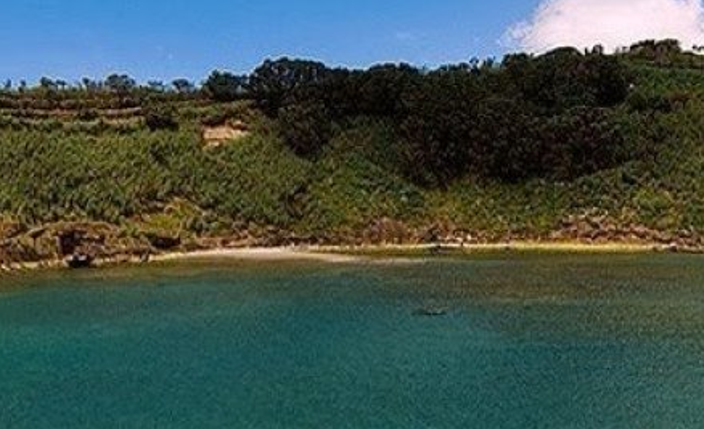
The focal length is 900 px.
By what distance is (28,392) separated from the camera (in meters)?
32.5

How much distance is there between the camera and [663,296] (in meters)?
53.0

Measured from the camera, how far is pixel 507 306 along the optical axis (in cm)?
5035

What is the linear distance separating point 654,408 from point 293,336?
19116 millimetres

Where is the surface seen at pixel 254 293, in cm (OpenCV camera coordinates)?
(-606, 513, 5800)

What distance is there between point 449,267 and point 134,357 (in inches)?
1528

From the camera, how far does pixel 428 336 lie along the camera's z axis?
4093cm

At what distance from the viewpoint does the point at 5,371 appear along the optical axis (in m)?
35.9

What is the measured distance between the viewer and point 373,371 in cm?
3387

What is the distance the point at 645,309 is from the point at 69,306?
32.8 metres

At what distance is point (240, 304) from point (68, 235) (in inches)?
1299

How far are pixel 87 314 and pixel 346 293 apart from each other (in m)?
15.6

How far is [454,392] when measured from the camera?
30.2 metres

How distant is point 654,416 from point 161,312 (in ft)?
102

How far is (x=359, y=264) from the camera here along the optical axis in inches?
3003

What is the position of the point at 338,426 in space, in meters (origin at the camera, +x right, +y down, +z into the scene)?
(-0.39, 6.39, 26.64)

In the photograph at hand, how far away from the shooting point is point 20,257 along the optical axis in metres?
77.0

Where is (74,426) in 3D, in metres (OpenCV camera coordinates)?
(-8.37, 6.53, 27.94)
